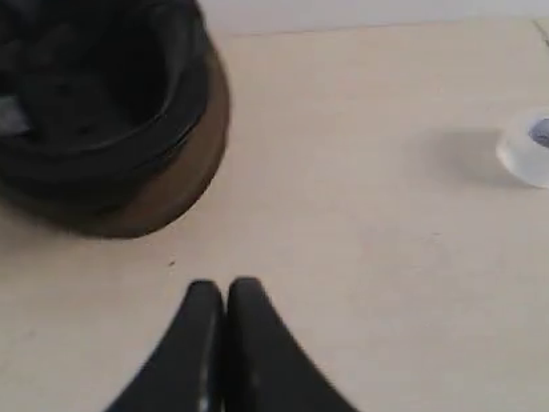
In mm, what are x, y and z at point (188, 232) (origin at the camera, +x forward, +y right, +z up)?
(531, -70, -22)

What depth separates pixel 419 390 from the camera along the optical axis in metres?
0.454

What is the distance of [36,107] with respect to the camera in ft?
1.831

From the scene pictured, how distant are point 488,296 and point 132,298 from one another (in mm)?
261

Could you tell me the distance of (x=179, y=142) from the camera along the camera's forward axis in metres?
0.444

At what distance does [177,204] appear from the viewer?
52.0 centimetres

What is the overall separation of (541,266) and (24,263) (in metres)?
0.395

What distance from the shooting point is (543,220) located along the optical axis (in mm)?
548

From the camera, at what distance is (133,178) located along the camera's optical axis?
1.450ft

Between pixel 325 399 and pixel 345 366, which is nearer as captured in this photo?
pixel 325 399

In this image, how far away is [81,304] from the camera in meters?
0.485

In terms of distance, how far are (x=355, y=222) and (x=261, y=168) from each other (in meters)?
0.096

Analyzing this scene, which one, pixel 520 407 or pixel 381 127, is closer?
pixel 520 407

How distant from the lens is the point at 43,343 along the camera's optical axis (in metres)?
0.464

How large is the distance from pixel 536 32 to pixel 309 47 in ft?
0.794

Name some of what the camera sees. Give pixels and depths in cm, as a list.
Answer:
- helmet [57,79]: 57.7 cm

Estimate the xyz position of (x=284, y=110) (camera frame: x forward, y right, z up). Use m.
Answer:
(0.630, 0.010, 0.092)

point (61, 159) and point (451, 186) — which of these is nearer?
point (61, 159)
